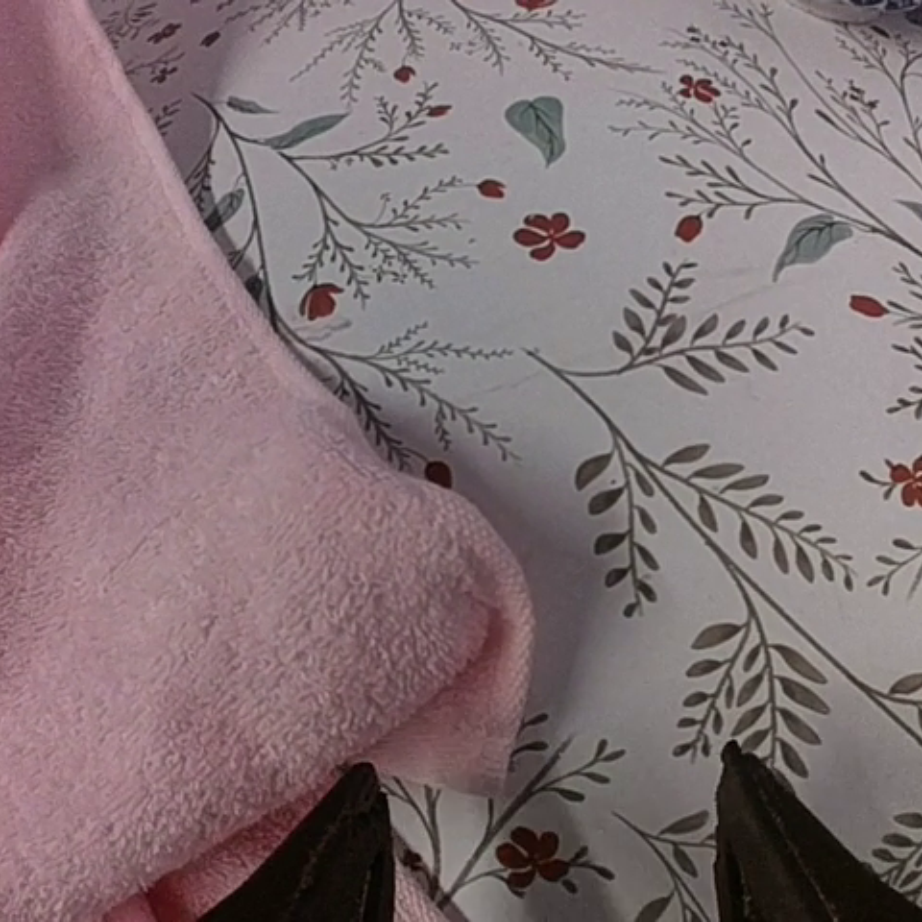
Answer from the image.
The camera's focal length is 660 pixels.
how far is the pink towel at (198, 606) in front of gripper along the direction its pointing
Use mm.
18 mm
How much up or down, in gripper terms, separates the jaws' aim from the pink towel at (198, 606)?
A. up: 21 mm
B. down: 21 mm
A. up: 21 mm
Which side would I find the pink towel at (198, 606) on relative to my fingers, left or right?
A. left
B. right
A. left
